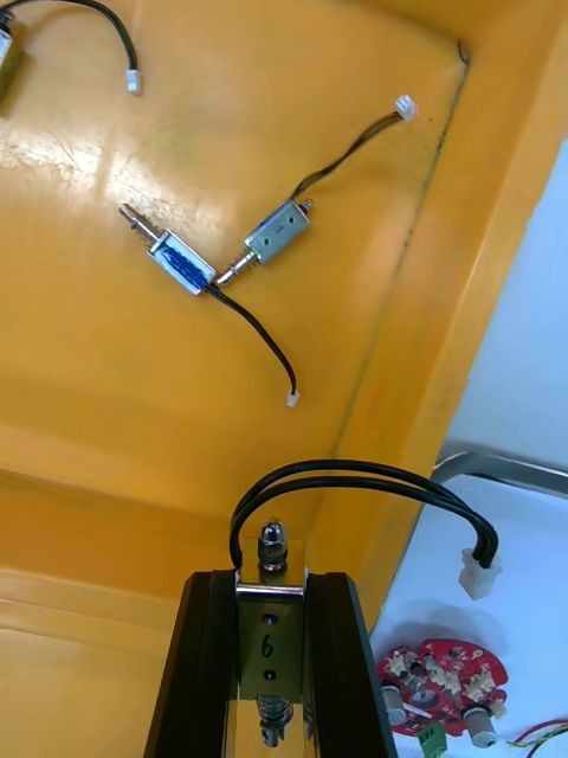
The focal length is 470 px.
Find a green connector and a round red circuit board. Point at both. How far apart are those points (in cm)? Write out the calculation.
Green connector: at (432, 740), depth ≈ 29.4 cm
Round red circuit board: at (440, 680), depth ≈ 27.8 cm
Offset in the image plane ≈ 5.0 cm
Depth offset = 29.4 - 27.8 = 1.6 cm
Total distance = √(offset in the image plane² + depth offset²) = √(5.0² + 1.6²) = 5.2 cm
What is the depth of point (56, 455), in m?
0.24
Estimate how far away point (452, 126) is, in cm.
22.3
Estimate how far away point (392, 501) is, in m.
0.20
